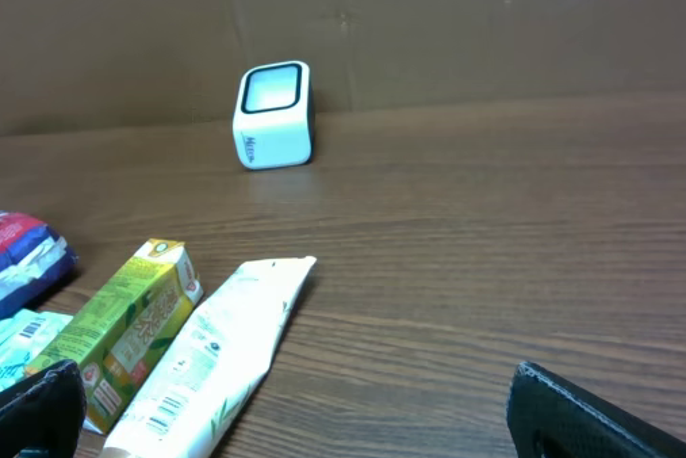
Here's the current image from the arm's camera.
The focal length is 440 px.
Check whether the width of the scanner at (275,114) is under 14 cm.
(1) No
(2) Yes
(2)
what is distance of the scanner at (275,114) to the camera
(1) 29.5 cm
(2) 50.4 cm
(2)
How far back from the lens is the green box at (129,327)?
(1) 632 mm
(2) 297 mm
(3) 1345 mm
(2)
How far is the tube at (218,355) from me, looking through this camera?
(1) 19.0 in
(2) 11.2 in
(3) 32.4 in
(2)
